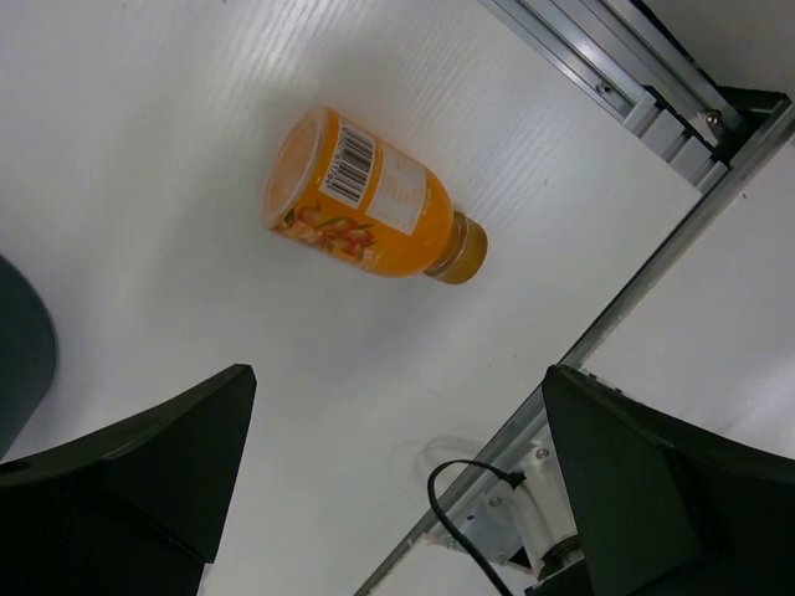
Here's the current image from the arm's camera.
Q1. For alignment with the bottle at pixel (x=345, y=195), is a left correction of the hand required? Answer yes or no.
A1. Yes

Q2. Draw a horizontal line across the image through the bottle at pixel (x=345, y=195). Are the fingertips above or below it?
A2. Below

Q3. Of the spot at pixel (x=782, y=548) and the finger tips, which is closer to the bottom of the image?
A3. The spot at pixel (x=782, y=548)

